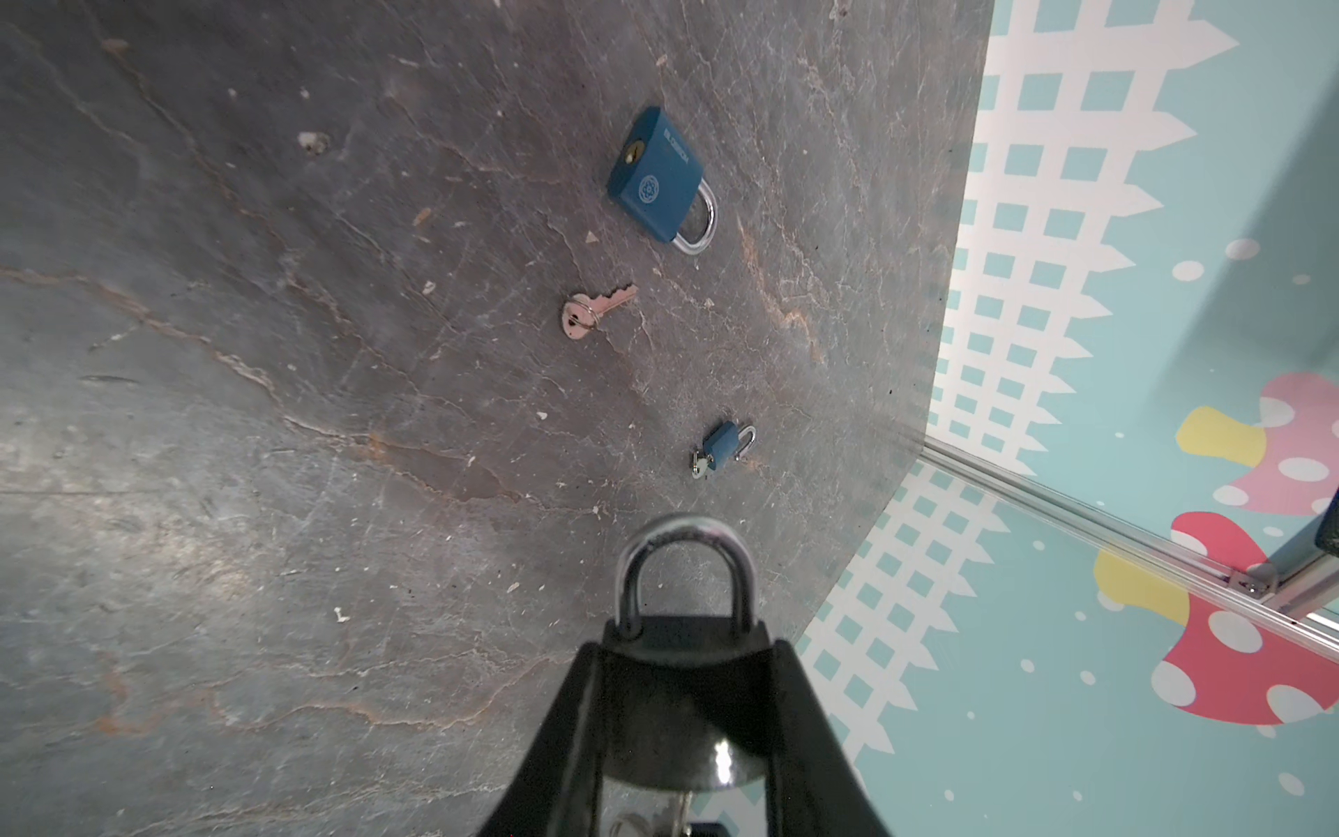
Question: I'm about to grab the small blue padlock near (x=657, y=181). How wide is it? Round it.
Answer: Roughly 4 cm

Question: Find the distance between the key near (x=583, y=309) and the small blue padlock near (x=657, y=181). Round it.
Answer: Roughly 6 cm

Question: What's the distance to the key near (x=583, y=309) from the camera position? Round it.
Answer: Roughly 20 cm

